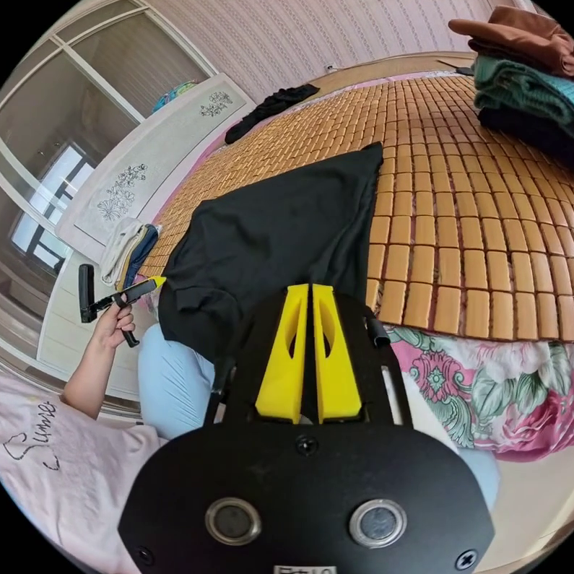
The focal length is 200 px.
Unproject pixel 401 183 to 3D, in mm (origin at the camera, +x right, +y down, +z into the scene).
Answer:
(166, -153, 248)

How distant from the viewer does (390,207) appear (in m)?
0.241

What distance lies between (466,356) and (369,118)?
1.905 feet

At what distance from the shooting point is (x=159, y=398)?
0.456 metres

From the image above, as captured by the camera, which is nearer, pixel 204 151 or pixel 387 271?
pixel 387 271

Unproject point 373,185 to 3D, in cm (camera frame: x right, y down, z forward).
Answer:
(13.0, -15.6, 27.0)

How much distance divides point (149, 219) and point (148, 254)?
0.561 metres

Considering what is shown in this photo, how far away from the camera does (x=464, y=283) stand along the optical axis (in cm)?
15.6

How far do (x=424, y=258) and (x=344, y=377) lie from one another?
19.1cm

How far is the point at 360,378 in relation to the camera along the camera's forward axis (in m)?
0.064

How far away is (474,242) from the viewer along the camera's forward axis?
0.529 ft

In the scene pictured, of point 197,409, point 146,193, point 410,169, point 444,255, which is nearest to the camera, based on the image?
point 444,255

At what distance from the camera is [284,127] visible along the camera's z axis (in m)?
0.720

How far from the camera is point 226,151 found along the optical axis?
1.040 meters

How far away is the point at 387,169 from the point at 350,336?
32.0 cm

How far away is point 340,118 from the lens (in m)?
0.481

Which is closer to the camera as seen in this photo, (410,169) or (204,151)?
(410,169)

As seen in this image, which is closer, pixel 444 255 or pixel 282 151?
pixel 444 255

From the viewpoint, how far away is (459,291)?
155 millimetres

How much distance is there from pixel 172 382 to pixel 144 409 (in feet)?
0.478

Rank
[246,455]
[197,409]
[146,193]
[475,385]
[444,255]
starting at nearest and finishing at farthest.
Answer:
[246,455], [475,385], [444,255], [197,409], [146,193]

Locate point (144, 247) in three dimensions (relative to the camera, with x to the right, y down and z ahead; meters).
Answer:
(-0.679, -0.184, 0.828)

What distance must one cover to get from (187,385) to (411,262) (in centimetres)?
60.1
